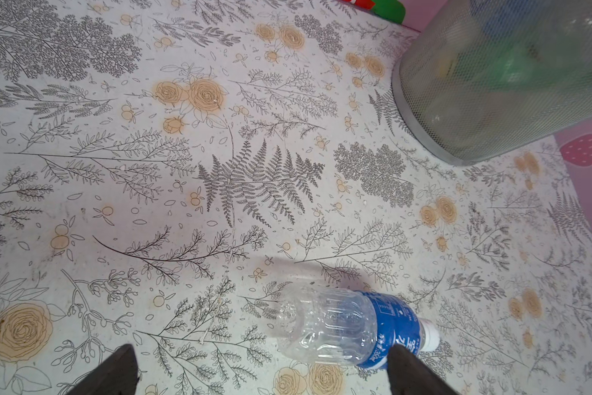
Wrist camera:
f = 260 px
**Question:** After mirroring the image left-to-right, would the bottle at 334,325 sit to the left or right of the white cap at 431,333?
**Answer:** right

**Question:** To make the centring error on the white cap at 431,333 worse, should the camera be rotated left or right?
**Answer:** left

